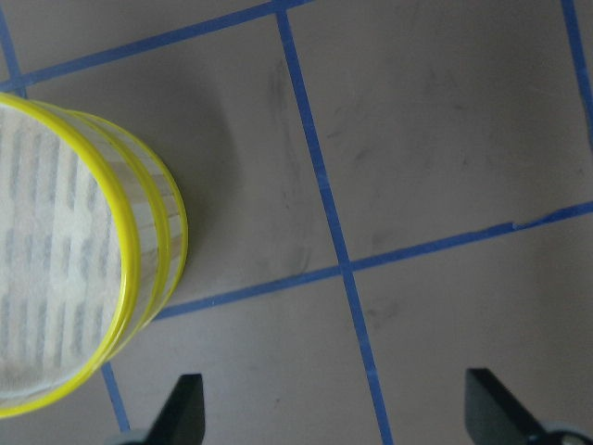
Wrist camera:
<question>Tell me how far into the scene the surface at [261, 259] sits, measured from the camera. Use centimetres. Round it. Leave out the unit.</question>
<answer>39</answer>
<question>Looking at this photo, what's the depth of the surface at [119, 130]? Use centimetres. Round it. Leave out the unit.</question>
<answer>36</answer>
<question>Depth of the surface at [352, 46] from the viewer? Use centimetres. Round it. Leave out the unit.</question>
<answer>37</answer>
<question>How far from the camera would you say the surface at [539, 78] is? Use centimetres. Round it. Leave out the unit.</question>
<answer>37</answer>
